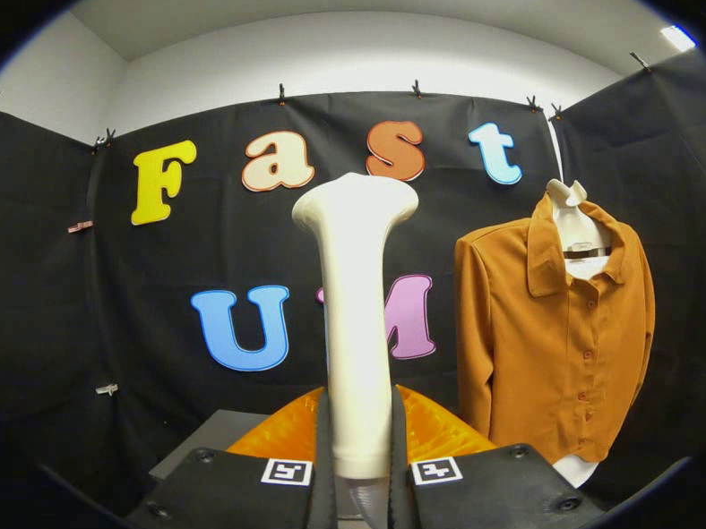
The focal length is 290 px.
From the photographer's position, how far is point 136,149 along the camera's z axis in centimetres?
80.7

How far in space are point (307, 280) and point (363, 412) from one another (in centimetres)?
81.2

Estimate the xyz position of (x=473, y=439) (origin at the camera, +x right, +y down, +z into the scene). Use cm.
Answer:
(4.2, 7.2, 8.1)

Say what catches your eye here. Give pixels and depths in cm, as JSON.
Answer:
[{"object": "white garment steamer", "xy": [355, 321], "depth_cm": 13.5}, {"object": "orange shirt", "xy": [554, 346], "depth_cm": 37.2}]

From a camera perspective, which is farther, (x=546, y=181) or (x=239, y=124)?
(x=546, y=181)

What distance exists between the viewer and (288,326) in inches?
35.29

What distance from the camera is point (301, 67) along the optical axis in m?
0.929

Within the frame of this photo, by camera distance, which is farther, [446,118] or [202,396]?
[446,118]

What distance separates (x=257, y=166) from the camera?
2.907ft

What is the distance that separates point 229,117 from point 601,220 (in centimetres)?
114.4

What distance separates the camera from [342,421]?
0.357 feet

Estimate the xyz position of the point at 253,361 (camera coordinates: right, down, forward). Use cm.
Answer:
(-32.6, 36.3, 87.7)

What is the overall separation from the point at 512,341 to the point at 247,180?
35.06 inches

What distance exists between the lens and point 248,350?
87.7cm

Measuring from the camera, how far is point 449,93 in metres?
0.974

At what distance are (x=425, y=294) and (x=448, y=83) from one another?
101.6cm

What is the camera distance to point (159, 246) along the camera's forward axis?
833mm
